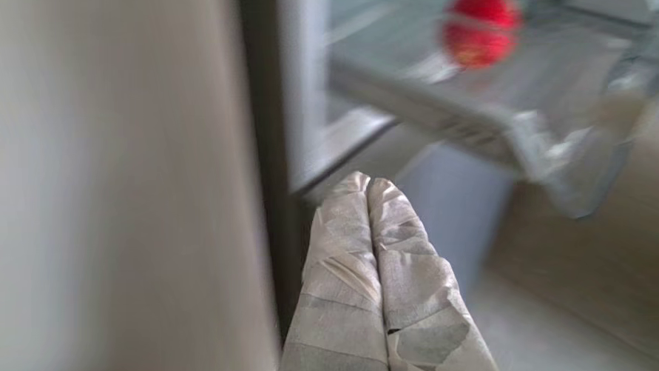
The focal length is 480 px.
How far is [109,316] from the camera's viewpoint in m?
0.359

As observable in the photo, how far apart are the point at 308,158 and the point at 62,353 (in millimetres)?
261

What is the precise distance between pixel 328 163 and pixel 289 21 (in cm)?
17.2

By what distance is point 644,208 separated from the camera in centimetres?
156.5

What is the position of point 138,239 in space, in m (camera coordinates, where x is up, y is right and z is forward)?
(-0.040, -0.142, 0.351)

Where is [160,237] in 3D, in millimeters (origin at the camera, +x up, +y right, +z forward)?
(-40, -132, 369)

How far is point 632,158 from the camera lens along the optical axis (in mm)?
1739

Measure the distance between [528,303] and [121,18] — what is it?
1280mm

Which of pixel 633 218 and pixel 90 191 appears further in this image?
pixel 633 218

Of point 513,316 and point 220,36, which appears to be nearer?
point 220,36

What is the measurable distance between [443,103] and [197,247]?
0.243 m

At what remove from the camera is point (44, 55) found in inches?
9.77

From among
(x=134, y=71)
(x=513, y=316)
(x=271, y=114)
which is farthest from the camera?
(x=513, y=316)

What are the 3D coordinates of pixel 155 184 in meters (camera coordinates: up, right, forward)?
(0.000, -0.125, 0.343)

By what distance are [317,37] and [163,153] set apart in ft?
0.526

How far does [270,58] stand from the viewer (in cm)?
38.1

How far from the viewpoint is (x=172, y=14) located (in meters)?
0.300

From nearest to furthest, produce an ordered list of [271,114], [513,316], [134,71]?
1. [134,71]
2. [271,114]
3. [513,316]

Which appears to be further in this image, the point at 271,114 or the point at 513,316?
the point at 513,316

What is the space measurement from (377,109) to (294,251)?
17.9cm

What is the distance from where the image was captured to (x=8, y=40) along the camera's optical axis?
0.232m

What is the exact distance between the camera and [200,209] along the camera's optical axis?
393 mm

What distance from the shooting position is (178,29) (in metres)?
0.307
